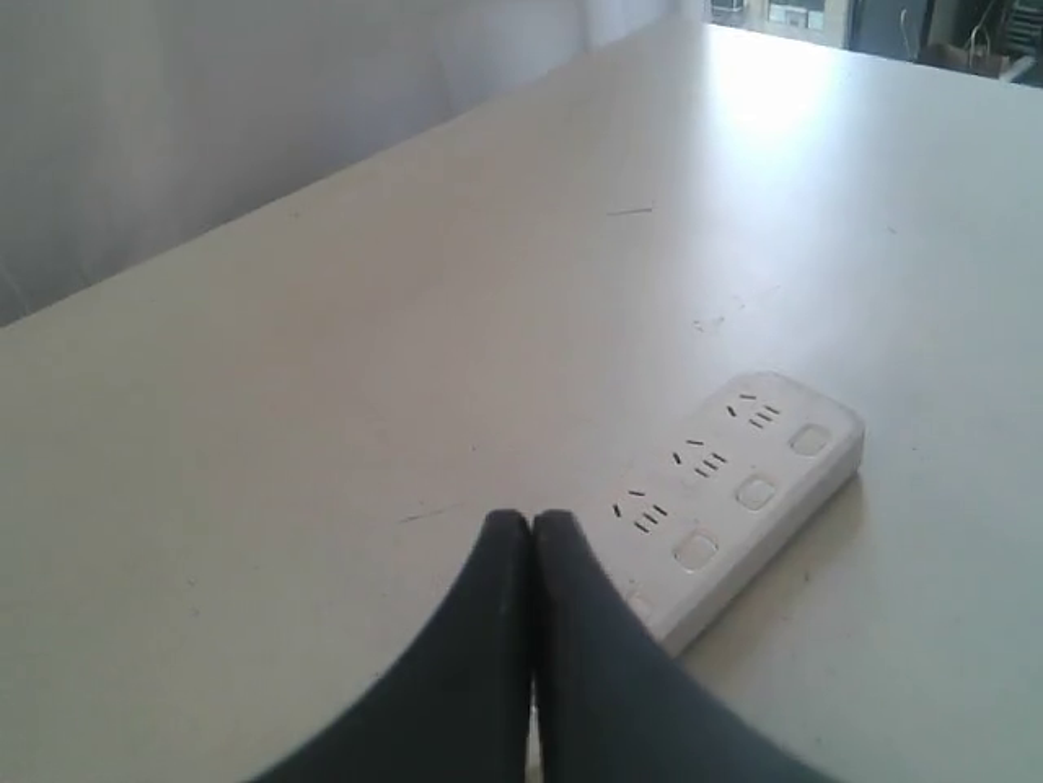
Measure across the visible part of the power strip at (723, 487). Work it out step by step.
Actual size: about 6.8 cm
Endpoints: (676, 432), (776, 550)
Size in pixels = sqrt((776 - 676)^2 + (550 - 432)^2) = 155 px
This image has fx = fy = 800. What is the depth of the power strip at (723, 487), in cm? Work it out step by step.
Depth = focal length * actual size / size in pixels = 800 * 6.8 / 155 = 35.1 cm
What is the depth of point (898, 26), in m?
1.64
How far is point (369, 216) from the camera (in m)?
0.65
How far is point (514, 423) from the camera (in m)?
0.44
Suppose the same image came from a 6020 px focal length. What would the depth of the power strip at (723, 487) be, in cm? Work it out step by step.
Depth = focal length * actual size / size in pixels = 6020 * 6.8 / 155 = 264.1 cm
